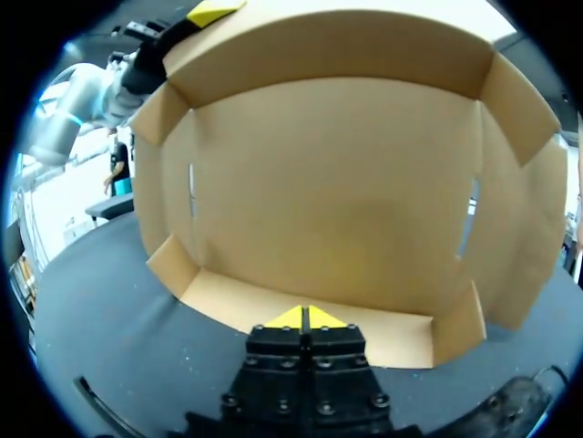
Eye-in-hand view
**Question:** i need the depth for the point at column 343, row 288
I need it in m.
**Answer:** 0.121 m

**Question:** What's the depth to the point at column 240, row 336, in m?
**Answer:** 0.102 m

**Question:** Judging from the image, how far is the point at column 225, row 318 from the point at column 184, row 357, in m?
**Answer:** 0.040 m

